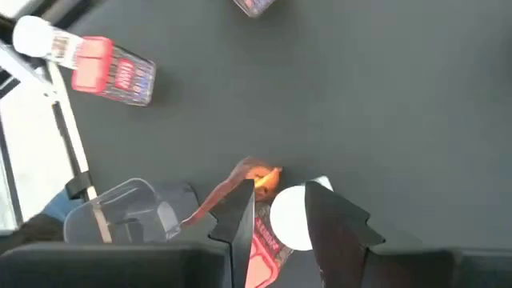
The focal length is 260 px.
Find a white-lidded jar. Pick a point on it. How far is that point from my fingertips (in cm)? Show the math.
Where the fingertips would meet: pixel (281, 189), depth ≈ 10.9 cm
White-lidded jar: pixel (42, 41), depth ≈ 30.9 cm
Ahead = object depth - fingertip depth = 30.9 - 10.9 = 20.0 cm
Right of the fingertips ≈ -26.8 cm
Down from the fingertips ≈ -14.3 cm
Distance = sqrt(ahead^2 + right^2 + down^2) = sqrt(20.0^2 + (-26.8)^2 + (-14.3)^2) = 36.4 cm
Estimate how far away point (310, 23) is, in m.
0.302
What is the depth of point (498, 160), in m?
0.232
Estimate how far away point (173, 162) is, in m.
0.353
